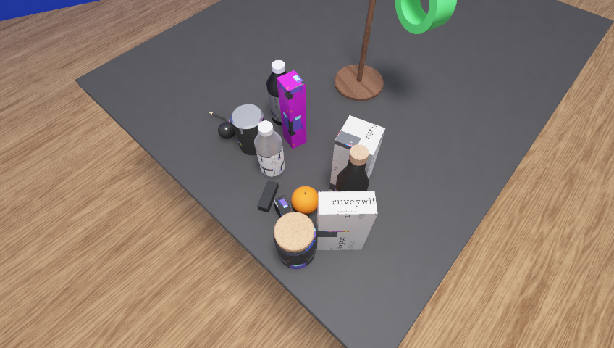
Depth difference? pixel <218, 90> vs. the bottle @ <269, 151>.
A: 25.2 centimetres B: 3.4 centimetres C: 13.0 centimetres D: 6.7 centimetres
A: 25.2 centimetres
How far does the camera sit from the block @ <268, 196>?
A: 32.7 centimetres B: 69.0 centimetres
B: 69.0 centimetres
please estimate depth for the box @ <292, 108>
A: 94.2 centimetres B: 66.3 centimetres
B: 66.3 centimetres
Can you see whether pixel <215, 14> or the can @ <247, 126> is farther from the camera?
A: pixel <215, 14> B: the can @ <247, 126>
A: pixel <215, 14>
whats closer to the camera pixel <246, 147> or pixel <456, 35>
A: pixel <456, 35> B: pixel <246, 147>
B: pixel <246, 147>
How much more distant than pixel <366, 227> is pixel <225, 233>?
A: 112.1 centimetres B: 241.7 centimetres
A: 112.1 centimetres
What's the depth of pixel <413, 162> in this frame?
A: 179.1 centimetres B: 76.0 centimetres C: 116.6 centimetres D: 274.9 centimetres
B: 76.0 centimetres
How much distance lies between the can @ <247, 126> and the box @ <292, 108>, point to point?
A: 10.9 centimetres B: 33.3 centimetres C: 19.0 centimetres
A: 10.9 centimetres
